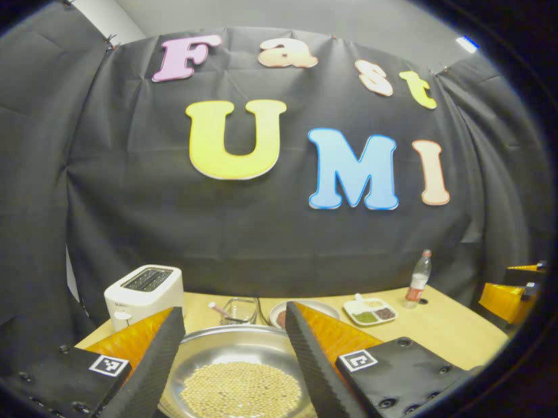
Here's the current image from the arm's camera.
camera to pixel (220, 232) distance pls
I'd say 70.2 cm.
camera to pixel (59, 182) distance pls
I'd say 49.3 cm.
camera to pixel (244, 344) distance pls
I'd say 34.7 cm.
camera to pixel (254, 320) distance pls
I'd say 50.1 cm.
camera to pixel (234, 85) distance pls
I'd say 70.5 cm.
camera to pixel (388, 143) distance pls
I'd say 80.4 cm.
